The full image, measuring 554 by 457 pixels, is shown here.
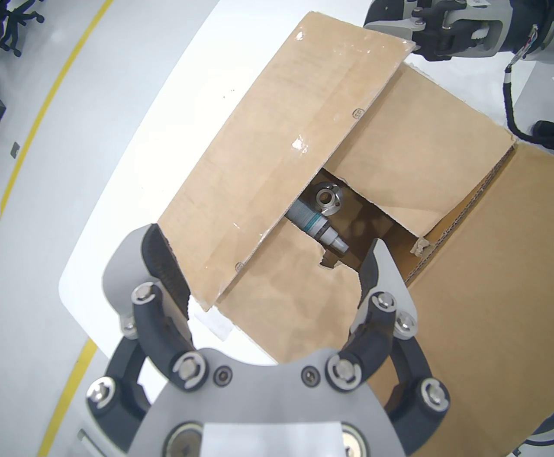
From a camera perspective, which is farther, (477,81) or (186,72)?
(186,72)

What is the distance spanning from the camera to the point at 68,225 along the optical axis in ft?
4.224

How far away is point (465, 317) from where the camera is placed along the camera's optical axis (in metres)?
0.156

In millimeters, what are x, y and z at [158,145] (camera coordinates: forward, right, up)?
(429, -235, 181)

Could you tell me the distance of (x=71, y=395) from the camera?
1.243 m

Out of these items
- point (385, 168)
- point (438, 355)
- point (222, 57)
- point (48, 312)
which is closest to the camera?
point (438, 355)

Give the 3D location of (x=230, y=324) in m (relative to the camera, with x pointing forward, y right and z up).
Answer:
(0.384, -0.073, -0.175)

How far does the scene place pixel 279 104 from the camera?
20.3 cm

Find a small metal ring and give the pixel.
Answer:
(328, 197)

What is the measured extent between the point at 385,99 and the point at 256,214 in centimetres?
17.2

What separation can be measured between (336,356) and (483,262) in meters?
0.183

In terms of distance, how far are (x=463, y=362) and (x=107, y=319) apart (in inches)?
23.95

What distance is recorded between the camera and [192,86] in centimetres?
41.6

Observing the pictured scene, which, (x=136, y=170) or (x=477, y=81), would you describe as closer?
(x=477, y=81)

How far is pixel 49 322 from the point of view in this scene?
130.0 cm

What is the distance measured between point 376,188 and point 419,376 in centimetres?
18.1

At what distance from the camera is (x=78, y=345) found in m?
1.237

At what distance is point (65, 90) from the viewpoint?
4.496ft
